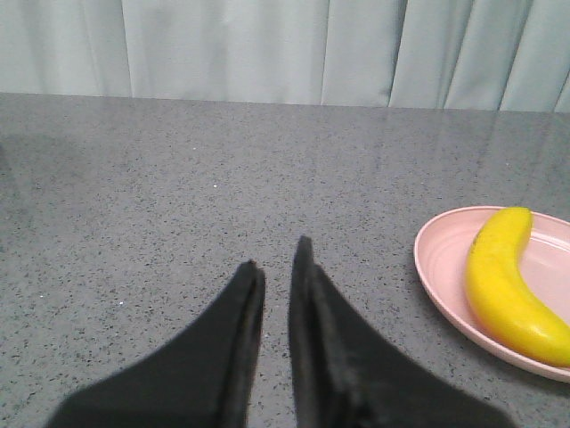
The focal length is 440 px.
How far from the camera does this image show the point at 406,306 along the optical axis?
35.6cm

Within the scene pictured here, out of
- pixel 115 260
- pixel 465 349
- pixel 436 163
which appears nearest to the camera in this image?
pixel 465 349

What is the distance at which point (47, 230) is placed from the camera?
1.402 feet

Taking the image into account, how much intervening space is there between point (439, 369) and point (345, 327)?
0.858ft

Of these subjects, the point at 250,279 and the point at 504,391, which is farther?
the point at 504,391

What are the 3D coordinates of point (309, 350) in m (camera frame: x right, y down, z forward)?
(0.005, 0.033, 0.093)

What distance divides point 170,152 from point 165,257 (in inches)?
8.43

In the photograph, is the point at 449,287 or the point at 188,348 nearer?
the point at 188,348

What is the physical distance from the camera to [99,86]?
73.9 centimetres

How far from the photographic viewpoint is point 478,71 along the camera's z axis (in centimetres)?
72.9

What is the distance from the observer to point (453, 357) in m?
0.317

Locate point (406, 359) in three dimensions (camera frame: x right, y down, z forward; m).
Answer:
(0.021, 0.028, 0.075)

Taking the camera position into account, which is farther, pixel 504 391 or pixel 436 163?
pixel 436 163

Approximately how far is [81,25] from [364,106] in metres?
0.471

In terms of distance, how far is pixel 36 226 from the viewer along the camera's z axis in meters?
0.432

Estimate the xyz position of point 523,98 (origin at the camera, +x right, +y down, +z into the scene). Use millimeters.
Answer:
(406, -163, 752)

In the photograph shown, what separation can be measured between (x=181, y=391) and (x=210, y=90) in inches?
28.23

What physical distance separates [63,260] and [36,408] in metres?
0.145

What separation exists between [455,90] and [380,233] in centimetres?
41.8

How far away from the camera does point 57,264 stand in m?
0.387

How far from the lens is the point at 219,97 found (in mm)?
748

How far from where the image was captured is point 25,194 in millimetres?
480

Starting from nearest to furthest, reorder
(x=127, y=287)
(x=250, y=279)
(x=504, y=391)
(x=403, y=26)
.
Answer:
(x=250, y=279) < (x=504, y=391) < (x=127, y=287) < (x=403, y=26)
